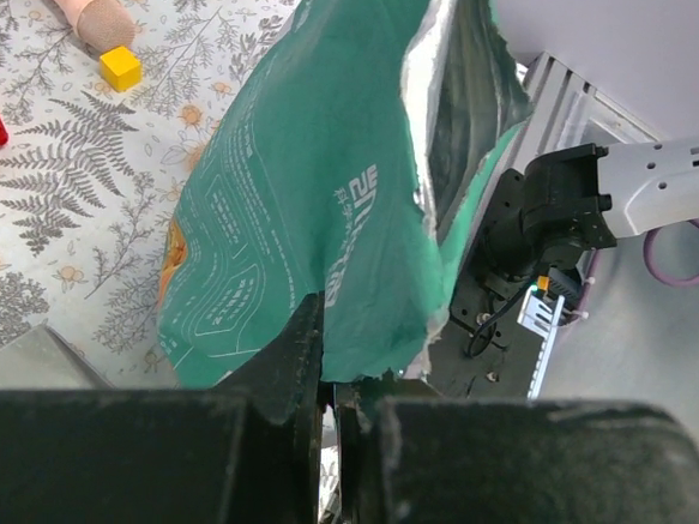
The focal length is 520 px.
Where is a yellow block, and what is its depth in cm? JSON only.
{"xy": [120, 65], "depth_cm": 45.6}
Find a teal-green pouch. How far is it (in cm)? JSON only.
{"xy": [265, 247], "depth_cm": 18.5}
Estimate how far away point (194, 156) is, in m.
0.474
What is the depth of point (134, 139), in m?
0.461
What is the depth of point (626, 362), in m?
0.543
